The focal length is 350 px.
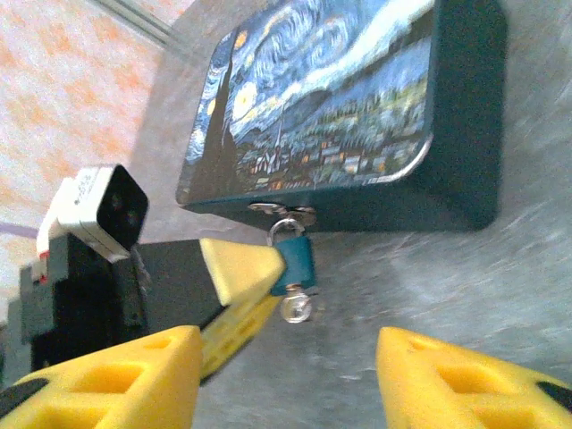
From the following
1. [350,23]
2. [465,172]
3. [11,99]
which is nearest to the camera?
[465,172]

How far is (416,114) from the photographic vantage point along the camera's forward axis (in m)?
0.111

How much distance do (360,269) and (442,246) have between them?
0.159ft

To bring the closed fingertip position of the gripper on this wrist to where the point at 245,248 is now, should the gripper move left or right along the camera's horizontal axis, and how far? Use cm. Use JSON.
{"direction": "left", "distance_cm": 2.2}

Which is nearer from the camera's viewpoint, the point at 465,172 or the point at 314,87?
the point at 465,172

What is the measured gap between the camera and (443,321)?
0.159 meters

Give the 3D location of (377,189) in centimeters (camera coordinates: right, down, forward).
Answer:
(3.0, -0.8, 12.1)

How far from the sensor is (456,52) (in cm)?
12.4

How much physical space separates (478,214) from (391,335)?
88 millimetres

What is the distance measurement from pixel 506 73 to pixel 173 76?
51.6 centimetres

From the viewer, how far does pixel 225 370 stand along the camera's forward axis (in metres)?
0.259

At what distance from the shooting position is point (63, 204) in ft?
0.606

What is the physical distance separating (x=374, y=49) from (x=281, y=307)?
0.550ft

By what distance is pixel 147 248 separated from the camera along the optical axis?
16.3 cm

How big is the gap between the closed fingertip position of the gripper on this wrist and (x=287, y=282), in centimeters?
7.2

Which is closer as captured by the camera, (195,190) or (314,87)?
(314,87)

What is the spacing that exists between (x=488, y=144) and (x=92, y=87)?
2.283 ft

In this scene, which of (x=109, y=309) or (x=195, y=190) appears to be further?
(x=195, y=190)

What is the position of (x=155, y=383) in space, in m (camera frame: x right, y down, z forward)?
(-0.025, 0.032, 0.065)

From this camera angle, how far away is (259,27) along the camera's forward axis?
0.690ft

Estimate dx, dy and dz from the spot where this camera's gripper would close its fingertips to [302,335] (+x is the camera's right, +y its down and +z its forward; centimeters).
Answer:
(0.8, 4.2, 12.3)

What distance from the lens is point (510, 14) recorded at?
17.8 cm

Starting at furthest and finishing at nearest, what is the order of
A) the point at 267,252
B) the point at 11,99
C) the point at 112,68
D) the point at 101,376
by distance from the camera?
the point at 112,68
the point at 11,99
the point at 267,252
the point at 101,376

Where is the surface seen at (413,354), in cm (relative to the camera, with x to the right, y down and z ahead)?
(2.7, 3.1, 7.5)

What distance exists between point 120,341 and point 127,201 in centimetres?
8.9

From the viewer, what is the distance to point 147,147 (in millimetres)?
560

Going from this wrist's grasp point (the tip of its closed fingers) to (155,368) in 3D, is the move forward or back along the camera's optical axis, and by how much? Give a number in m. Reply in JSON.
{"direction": "back", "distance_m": 0.024}
